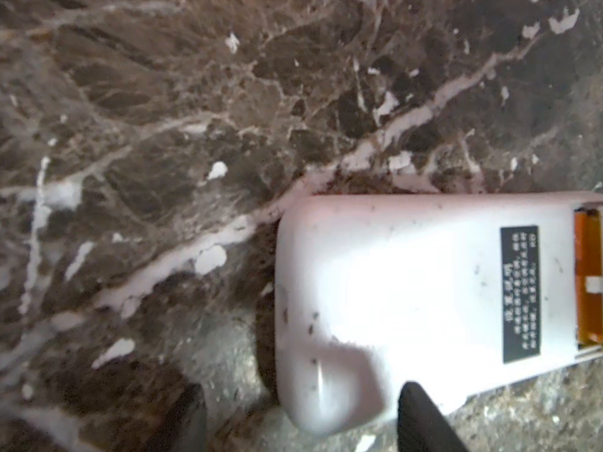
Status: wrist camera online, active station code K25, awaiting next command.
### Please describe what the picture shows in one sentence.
A white plastic device with a dark printed label and an orange part at one end lies on a brown, marble-patterned surface, with two dark gripper tips visible at the bottom edge.

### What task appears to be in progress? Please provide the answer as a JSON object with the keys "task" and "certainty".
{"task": "possibly approaching or handling a white plastic device on a stone-patterned surface", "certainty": "low"}

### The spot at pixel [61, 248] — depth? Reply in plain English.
The spot at pixel [61, 248] appears at a camera distance of 8.9cm.

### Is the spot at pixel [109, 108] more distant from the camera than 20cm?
No

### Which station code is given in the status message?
The station code given is K25.

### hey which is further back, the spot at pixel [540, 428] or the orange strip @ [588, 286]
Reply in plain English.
Comparing how far the spot at pixel [540, 428] and the orange strip @ [588, 286] are from the camera, the farther is the spot at pixel [540, 428].

